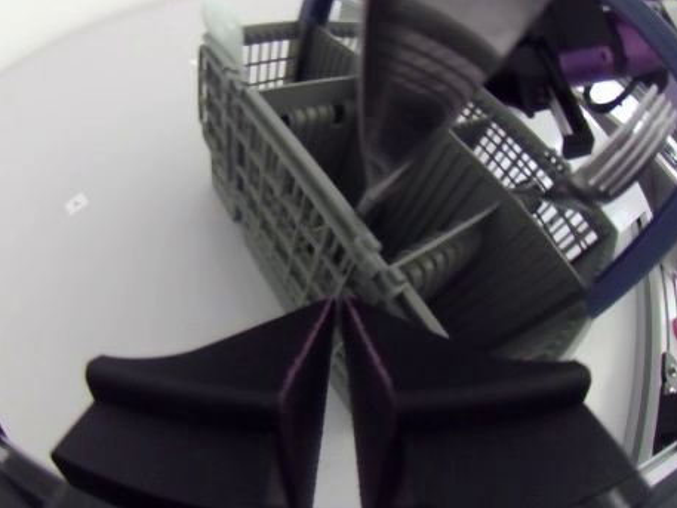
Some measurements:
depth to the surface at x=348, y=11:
43.8 cm
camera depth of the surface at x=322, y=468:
15.8 cm
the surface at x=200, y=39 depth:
35.7 cm
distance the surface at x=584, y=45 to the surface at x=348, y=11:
42.2 cm
